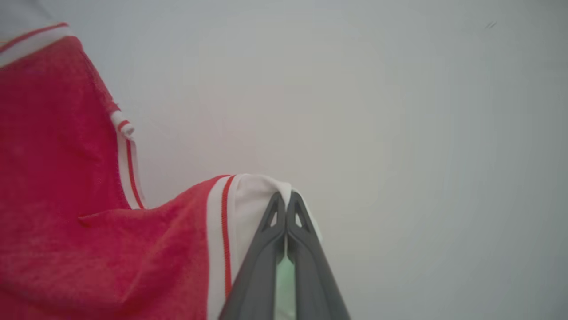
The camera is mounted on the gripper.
> Tell me the distance from the viewpoint to the spot at column 463, row 188.
approx. 0.282 m
> Quick one: depth of the spot at column 356, row 94?
approx. 0.314 m
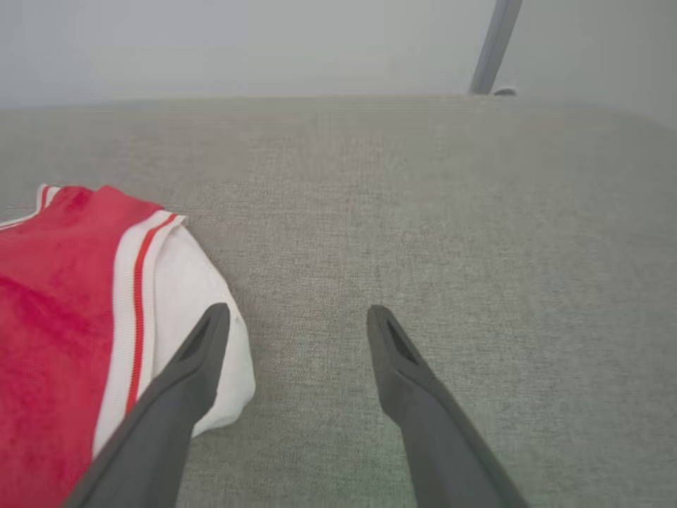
> Tell me the distance from the viewpoint to the thin grey pole near column 494, row 43.
approx. 0.454 m
> Quick one: depth of the spot at column 601, row 259?
approx. 0.201 m
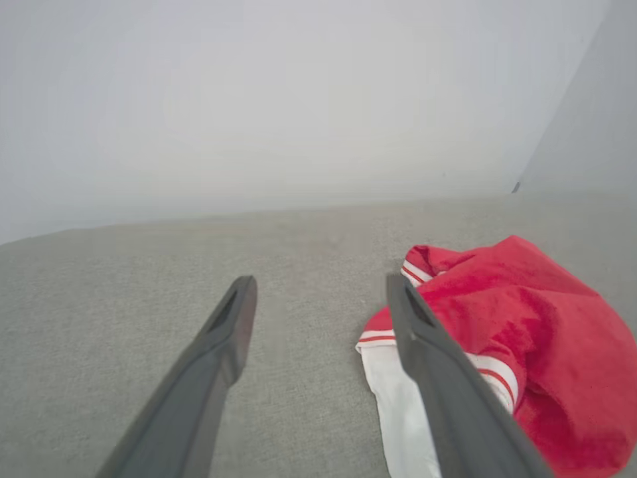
> Tell me the distance from the viewpoint to the garment near column 541, row 345.
approx. 0.225 m
> Quick one: depth of the spot at column 94, row 137?
approx. 0.434 m
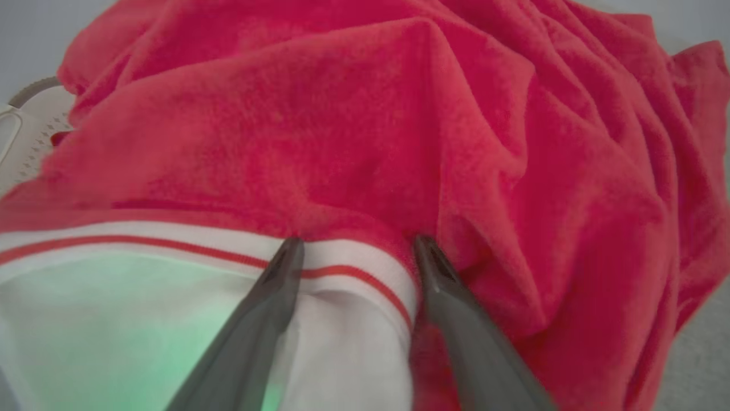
> Tell me the distance from the viewpoint to the spot at column 258, row 329.
approx. 0.070 m
> Quick one: depth of the spot at column 190, row 197?
approx. 0.102 m
